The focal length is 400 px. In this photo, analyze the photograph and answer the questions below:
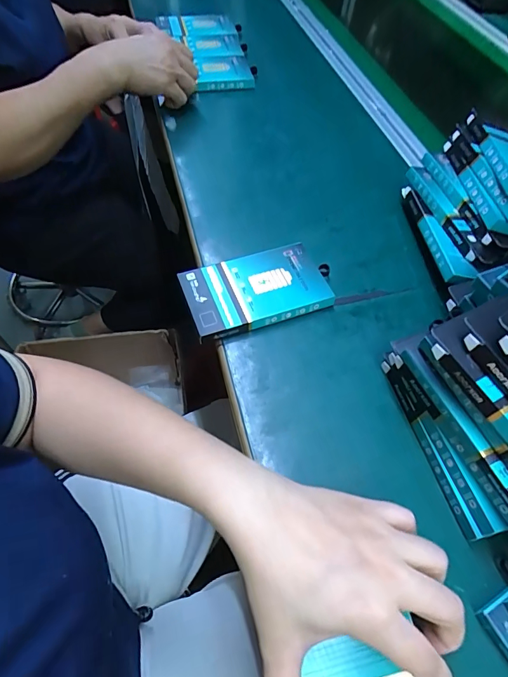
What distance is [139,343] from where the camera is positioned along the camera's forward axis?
0.793 meters

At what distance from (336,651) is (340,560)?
6.3 centimetres

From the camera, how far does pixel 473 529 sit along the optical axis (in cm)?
26.8

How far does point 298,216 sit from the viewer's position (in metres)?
0.441

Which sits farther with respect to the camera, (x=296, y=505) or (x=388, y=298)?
(x=388, y=298)

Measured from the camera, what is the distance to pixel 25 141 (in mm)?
472

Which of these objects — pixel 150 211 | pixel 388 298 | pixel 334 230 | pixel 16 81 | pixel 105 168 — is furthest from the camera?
pixel 150 211

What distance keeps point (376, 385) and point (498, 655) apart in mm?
186

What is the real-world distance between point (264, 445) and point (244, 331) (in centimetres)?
10.4

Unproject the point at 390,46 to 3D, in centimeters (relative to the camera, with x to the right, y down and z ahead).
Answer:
(34.3, -73.3, 99.3)

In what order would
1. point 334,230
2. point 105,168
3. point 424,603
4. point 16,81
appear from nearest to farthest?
point 424,603, point 334,230, point 16,81, point 105,168

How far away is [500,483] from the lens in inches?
9.71

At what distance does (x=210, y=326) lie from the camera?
342 millimetres

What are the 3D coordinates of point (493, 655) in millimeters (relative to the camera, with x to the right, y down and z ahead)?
(145, 192, 240)

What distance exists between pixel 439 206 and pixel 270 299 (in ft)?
0.685

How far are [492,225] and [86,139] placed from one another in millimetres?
675

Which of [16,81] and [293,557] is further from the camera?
[16,81]

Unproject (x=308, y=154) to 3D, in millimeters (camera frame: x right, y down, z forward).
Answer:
(71, -237, 510)

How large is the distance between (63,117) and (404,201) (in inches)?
15.70

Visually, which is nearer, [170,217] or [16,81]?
[16,81]

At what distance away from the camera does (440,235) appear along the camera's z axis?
1.299 ft

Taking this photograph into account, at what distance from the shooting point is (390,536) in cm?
23.6

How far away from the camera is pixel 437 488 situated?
0.299m
